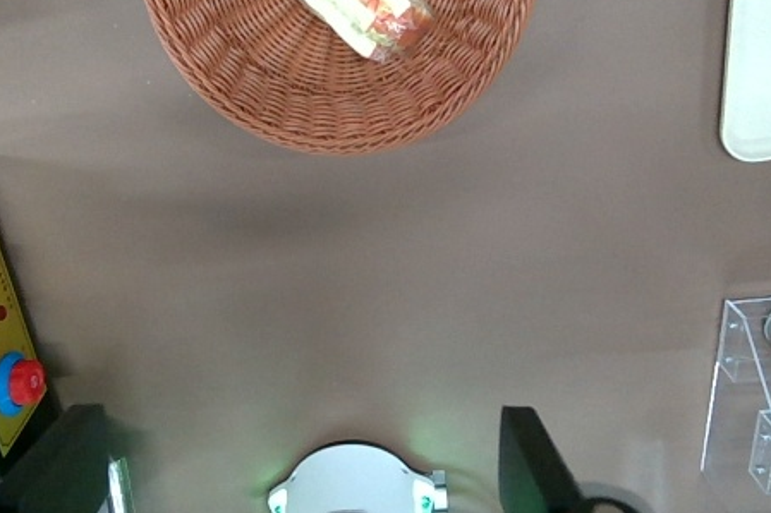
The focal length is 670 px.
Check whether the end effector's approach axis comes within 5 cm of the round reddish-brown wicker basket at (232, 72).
No.

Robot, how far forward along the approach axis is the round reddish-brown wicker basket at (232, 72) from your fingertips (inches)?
~15.7 in.

